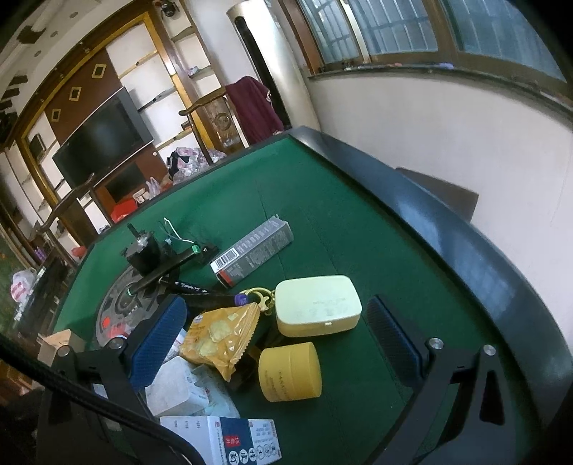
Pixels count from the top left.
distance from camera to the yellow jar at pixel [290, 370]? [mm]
111 mm.
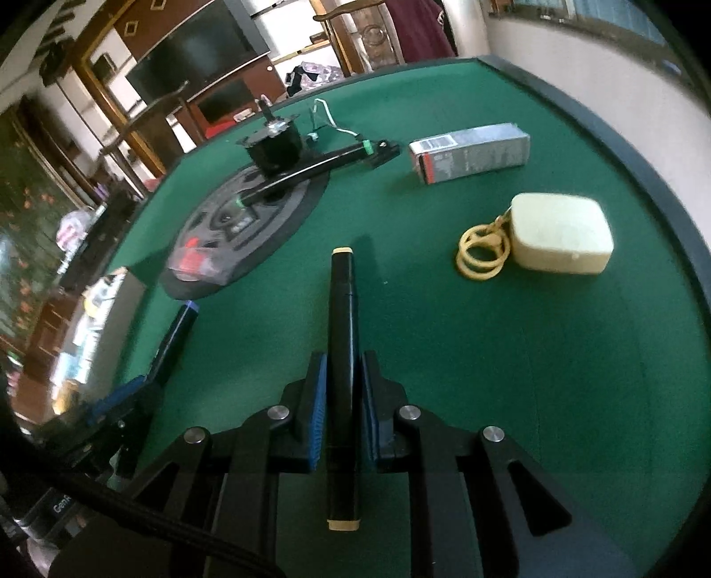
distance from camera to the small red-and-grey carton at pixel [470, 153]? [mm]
158 mm.
